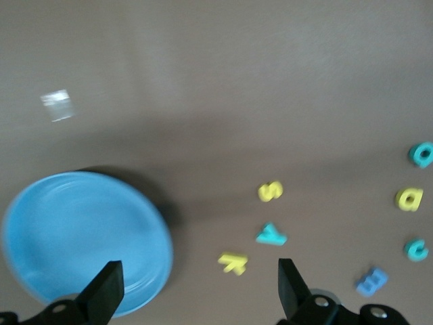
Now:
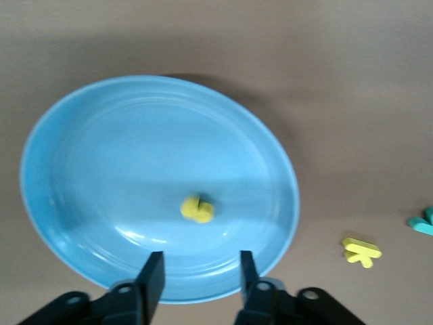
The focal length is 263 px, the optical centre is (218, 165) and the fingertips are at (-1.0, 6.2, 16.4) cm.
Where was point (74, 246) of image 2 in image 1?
[41, 277]
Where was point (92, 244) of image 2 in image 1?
[55, 276]
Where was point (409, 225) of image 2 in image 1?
[255, 239]
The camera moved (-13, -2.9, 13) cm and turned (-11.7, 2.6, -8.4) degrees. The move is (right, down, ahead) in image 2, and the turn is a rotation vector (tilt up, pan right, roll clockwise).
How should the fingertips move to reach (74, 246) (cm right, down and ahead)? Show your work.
Match in image 1: (41, 277)
Lens distortion: small
With the camera's turn undone = (41, 277) rotated by (11.7, -2.6, 8.4) degrees = (23, 194)
Disparity in y = 194 - 246 = -52 px
Pixels from centre = 194 - 165 = 29 px
Depth = (focal length * move down - pixels from centre * move ahead) / disparity = (263 * (-2.9) - 29 * 13) / (-52) = (-762.7 - 377) / (-52) = -1139.7 / (-52) = 21.9 cm
Right of the camera = (x - centre x) * depth / focal length = (74 - 218) * 21.9 / 263 = -12.0 cm
Down from the camera = (y - centre y) * depth / focal length = (246 - 165) * 21.9 / 263 = 6.7 cm
From the fingertips = (right, down, depth) - fingertips = (-12.0, 6.7, 21.9) - (-1.0, 6.2, 16.4) = (-11.0, 0.5, 5.5) cm
Between the fingers? no
